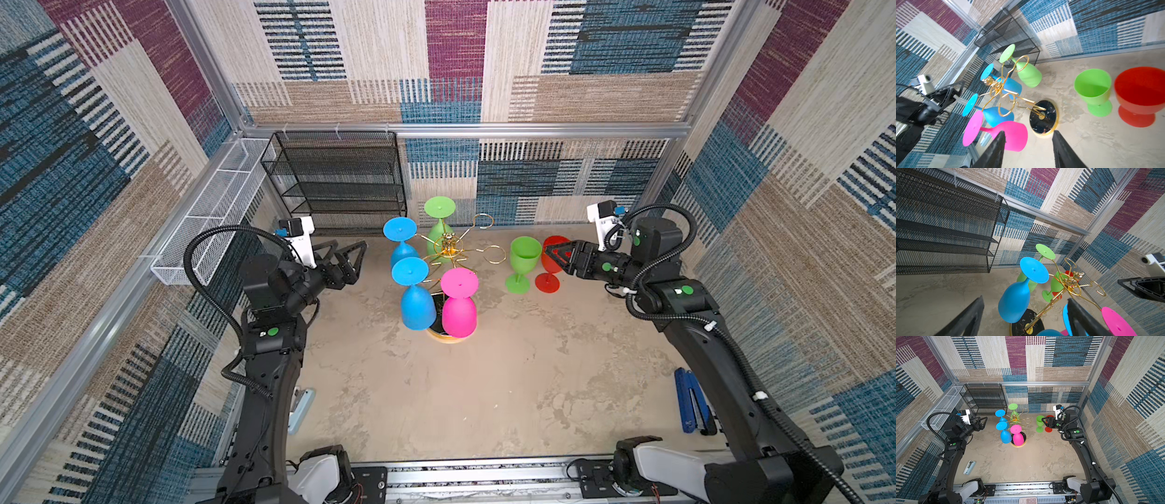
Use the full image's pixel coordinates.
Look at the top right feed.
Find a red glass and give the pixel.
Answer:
[1140,93]

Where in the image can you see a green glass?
(1093, 90)

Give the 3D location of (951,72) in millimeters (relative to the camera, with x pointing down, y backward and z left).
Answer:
(-64, -624, 515)

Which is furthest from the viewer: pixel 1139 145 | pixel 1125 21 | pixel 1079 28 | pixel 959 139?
pixel 959 139

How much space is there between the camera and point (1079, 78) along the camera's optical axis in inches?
11.18

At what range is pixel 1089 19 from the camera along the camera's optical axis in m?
0.389

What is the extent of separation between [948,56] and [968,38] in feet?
0.596

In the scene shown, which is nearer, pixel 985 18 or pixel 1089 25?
pixel 1089 25

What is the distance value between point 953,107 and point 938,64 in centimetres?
28.3

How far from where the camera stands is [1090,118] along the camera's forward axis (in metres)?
0.353

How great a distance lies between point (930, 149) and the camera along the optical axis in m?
0.604

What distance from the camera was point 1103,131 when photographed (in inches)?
12.37

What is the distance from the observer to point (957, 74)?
2.042ft

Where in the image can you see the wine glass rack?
[995,85]

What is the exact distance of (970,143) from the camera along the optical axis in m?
0.209

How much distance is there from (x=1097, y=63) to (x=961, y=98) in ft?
2.891

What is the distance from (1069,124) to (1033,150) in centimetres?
19.3

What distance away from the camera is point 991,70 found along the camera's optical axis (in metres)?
0.358

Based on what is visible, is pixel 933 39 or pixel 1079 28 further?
pixel 933 39

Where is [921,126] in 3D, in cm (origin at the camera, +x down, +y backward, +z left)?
(15.0, -35.0, 39.8)
